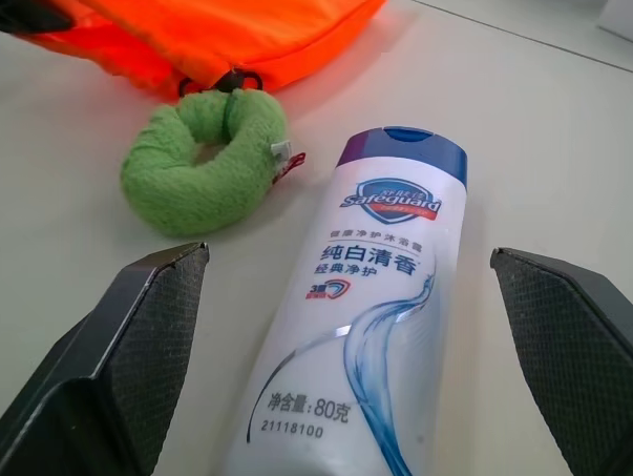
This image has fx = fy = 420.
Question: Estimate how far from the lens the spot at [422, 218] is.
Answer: 122 mm

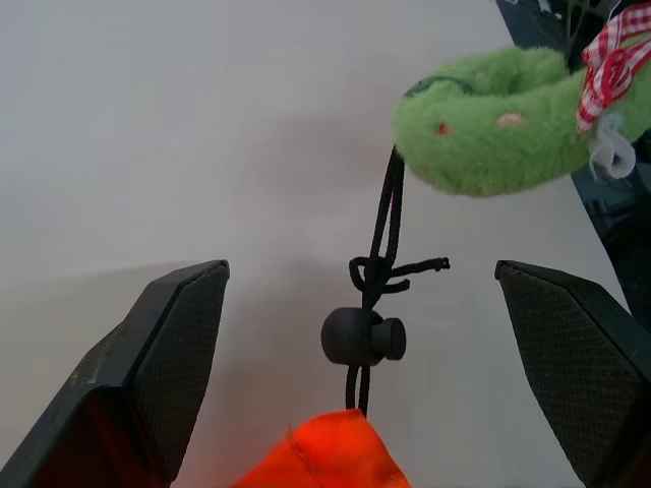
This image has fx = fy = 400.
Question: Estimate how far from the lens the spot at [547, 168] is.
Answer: 91 mm

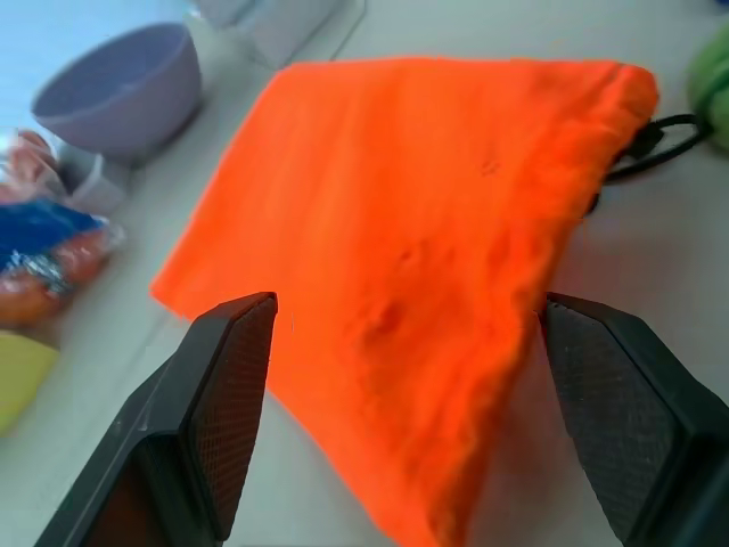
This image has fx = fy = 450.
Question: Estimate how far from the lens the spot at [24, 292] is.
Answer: 290 mm

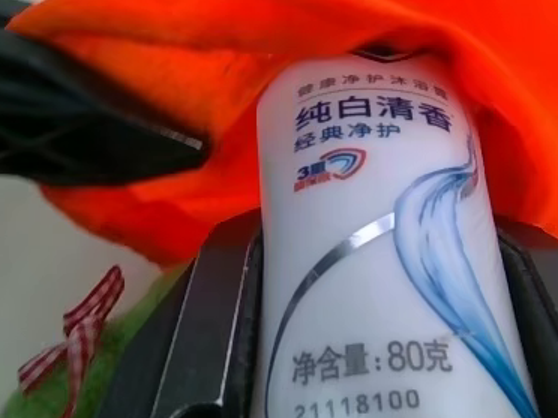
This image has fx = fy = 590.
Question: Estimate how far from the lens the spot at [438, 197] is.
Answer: 69 mm

